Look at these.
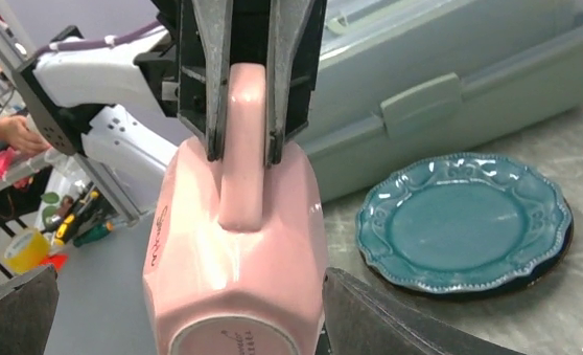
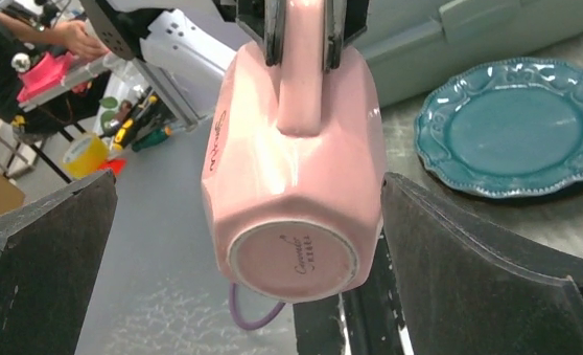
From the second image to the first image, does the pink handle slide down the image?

yes

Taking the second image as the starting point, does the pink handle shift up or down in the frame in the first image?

down

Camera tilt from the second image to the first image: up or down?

up

